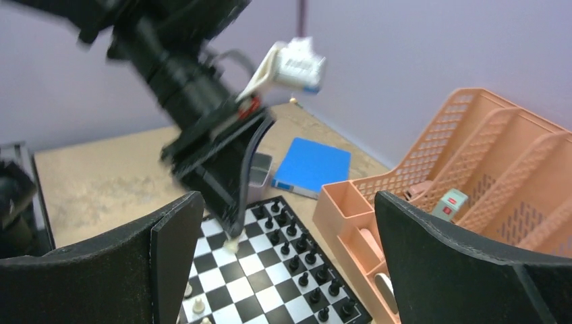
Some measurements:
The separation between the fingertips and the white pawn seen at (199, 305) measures 324 millimetres.
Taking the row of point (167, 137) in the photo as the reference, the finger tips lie below it.
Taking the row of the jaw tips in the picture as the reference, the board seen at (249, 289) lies below it.
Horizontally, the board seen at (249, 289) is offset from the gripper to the left.
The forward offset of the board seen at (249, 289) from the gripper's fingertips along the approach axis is 45 millimetres.
